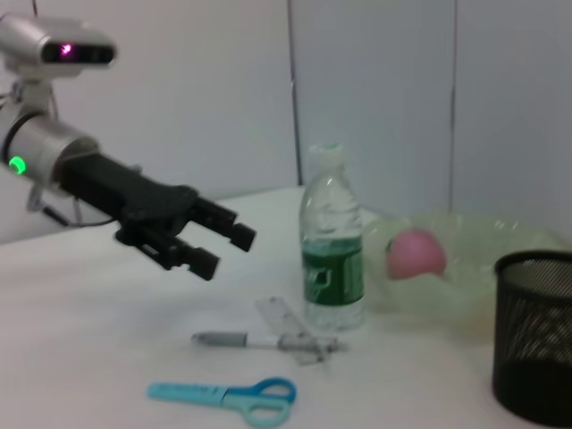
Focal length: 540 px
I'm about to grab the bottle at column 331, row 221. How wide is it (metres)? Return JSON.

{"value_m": 0.057}

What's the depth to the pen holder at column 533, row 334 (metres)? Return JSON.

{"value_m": 0.371}

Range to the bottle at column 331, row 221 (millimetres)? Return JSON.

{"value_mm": 492}

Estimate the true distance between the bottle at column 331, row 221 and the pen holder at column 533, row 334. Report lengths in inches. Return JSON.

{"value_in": 7.6}

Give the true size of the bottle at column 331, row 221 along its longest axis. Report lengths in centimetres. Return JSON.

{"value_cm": 17.8}

